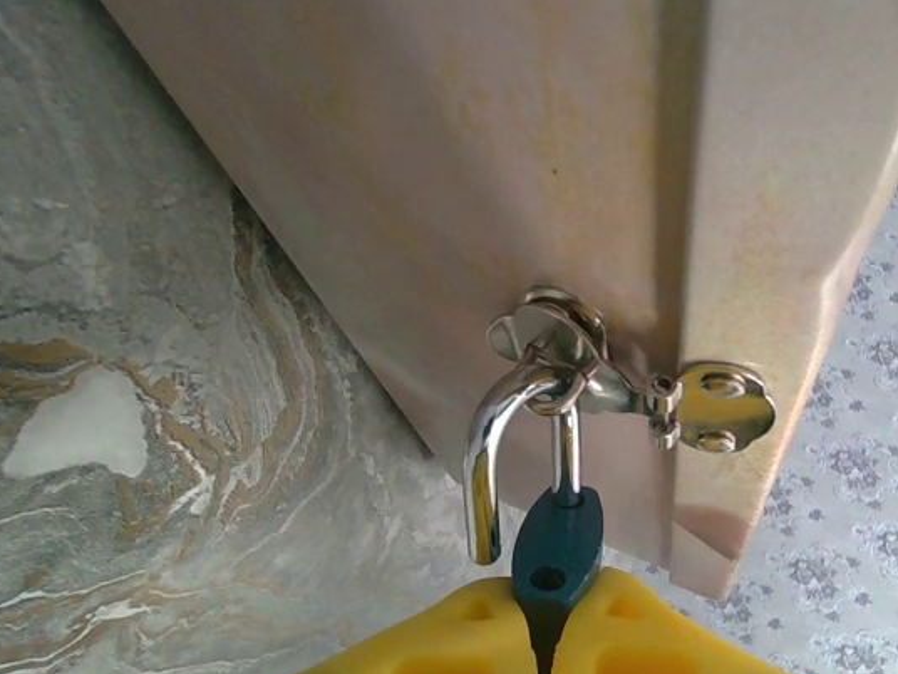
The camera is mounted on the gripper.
Horizontal and vertical move so the jaws point at the padlock near (557, 550)? In cm, please.
0.2 centimeters right / 1.6 centimeters up.
distance from camera to the padlock near (557, 550)?
[A] 4.9 centimeters [B] 8.3 centimeters
[B]
